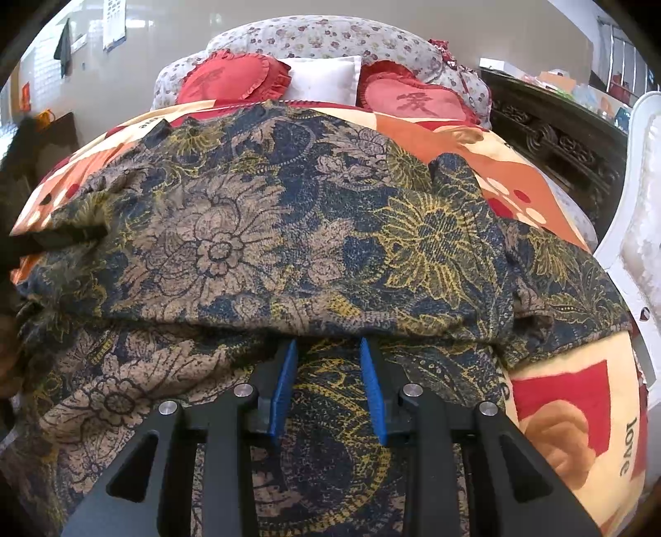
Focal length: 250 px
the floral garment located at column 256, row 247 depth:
144 mm.
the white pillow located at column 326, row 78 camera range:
579 mm.
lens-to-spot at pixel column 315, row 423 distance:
93 mm.
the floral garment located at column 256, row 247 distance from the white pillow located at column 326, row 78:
714 mm.
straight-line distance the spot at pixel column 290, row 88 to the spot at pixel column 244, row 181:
592 mm.
